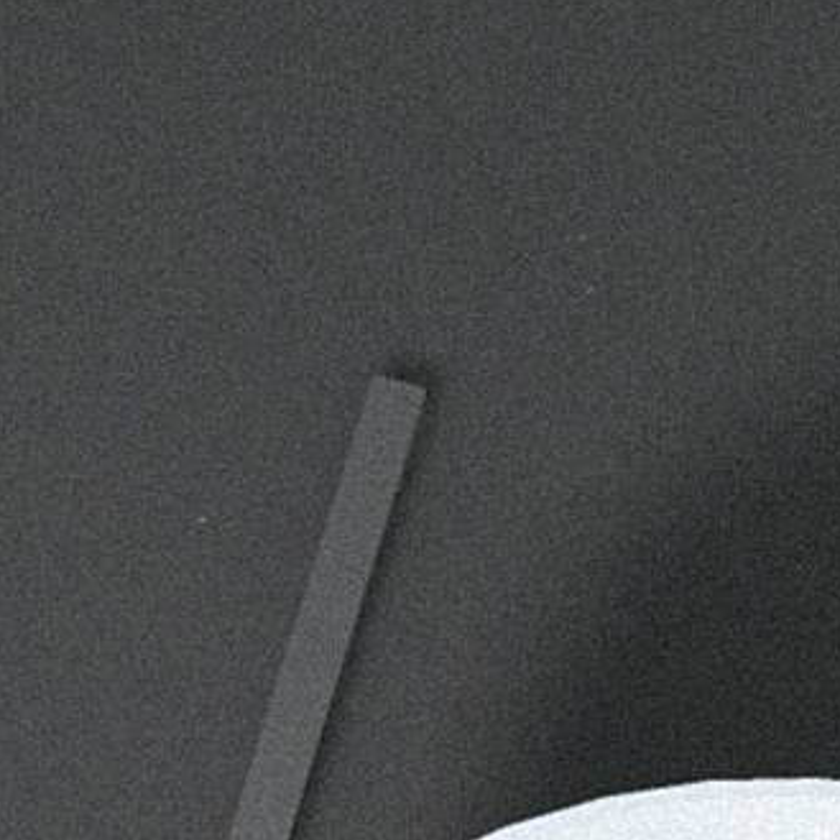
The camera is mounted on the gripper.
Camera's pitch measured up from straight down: 15°
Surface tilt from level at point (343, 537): 0°
